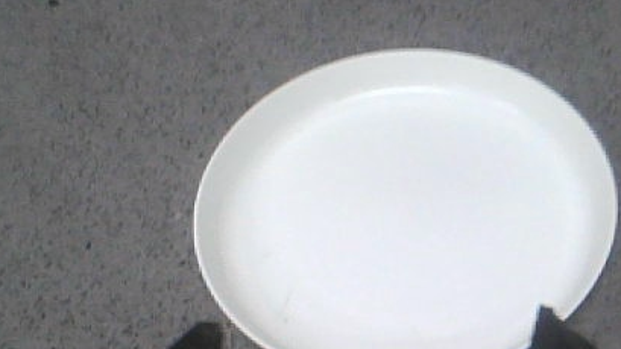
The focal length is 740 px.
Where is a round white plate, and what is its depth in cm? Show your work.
Pixel: (406, 201)
Edges: (195, 216), (615, 216)
Span in pixels = 615 - 195 = 420 px
Actual span ≈ 18.1 cm
Depth = focal length × actual span / span in pixels = 740 × 18.1 / 420 = 31.9 cm
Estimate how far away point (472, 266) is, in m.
0.322
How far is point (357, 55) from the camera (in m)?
0.416
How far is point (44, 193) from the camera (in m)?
0.375
